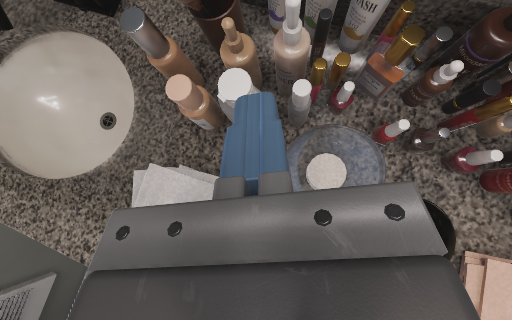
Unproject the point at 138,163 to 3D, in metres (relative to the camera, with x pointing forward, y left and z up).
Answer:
(0.408, 0.209, -0.006)

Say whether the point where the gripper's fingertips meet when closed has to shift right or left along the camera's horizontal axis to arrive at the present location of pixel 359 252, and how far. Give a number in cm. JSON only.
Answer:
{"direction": "right", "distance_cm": 2.2}

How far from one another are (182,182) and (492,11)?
0.427 meters

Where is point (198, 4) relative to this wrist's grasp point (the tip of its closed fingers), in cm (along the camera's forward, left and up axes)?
(14.9, 7.3, 16.7)

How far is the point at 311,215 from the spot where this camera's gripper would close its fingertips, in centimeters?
7.8

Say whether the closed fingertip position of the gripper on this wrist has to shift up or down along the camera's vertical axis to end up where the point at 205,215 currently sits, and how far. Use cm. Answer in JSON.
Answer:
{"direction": "down", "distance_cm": 3.9}

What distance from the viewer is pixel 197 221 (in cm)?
6.9

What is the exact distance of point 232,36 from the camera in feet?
0.876

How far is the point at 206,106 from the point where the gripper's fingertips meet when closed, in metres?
0.205

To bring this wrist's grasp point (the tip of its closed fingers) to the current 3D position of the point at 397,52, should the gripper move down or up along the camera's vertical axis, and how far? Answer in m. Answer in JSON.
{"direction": "up", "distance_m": 0.097}

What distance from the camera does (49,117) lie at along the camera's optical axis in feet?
1.945

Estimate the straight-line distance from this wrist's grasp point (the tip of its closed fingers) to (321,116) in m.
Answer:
0.270

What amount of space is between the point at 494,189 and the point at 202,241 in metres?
0.421

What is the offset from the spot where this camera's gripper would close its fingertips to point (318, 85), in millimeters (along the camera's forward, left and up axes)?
(174, -80, 77)

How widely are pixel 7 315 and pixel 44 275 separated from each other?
146 millimetres

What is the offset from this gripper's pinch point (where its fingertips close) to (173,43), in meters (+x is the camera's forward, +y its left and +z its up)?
(0.172, 0.112, 0.131)

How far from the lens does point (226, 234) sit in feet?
0.211

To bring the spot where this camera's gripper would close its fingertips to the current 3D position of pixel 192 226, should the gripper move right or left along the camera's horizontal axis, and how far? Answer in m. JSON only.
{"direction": "left", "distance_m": 0.022}

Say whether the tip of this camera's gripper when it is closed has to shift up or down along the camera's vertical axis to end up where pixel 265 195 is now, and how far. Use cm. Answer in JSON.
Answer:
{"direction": "down", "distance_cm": 3.3}

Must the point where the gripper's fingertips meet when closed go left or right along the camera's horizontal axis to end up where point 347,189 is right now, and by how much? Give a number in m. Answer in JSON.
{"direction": "right", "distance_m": 0.023}
